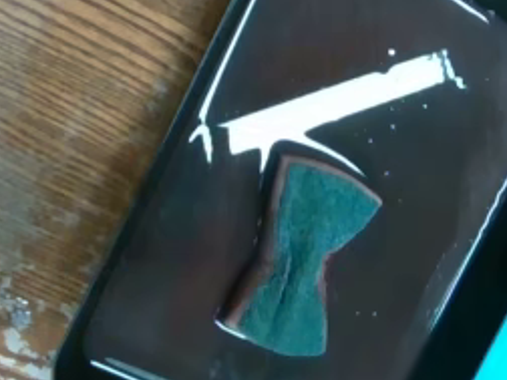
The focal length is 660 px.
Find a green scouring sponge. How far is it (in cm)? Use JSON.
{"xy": [322, 210], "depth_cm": 30.8}
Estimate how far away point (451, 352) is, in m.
0.338
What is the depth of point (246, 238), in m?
0.332
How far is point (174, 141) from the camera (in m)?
0.315
